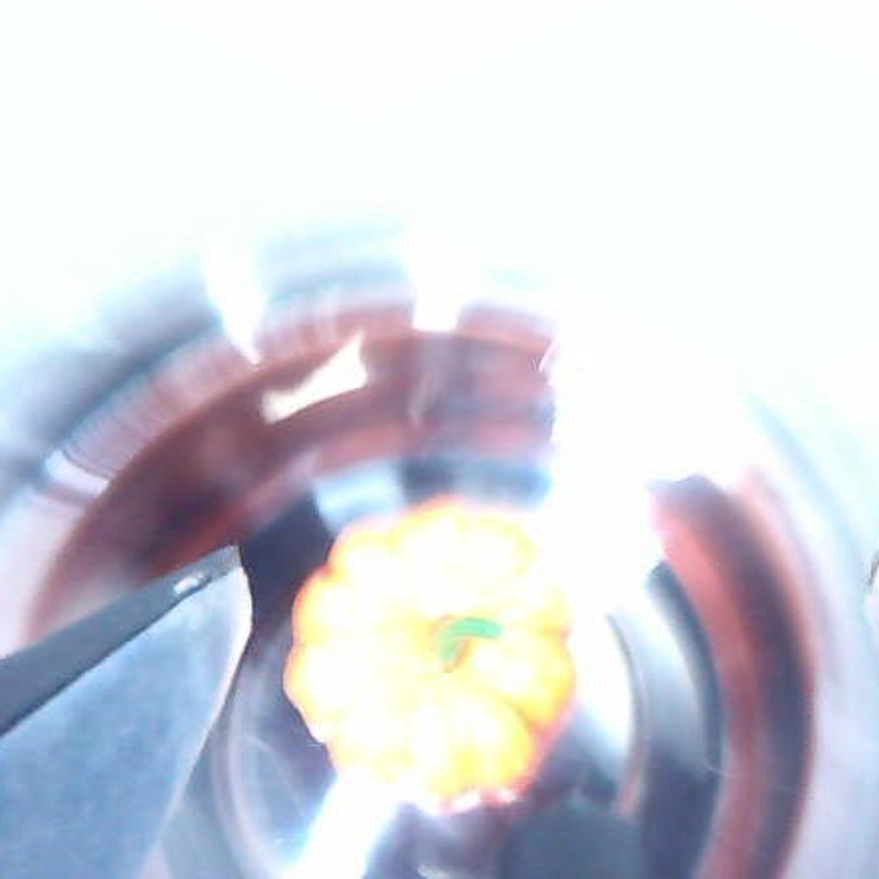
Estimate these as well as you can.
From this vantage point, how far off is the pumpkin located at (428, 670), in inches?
9.6 in
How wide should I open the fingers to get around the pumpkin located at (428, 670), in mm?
82 mm
